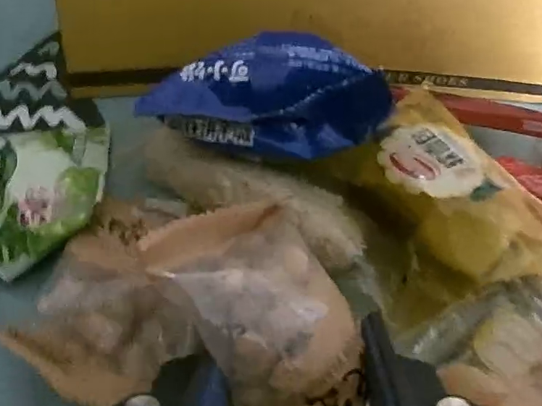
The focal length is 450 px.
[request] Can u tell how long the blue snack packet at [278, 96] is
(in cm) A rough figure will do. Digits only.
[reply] 8
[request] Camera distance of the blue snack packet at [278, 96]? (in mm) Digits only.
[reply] 149
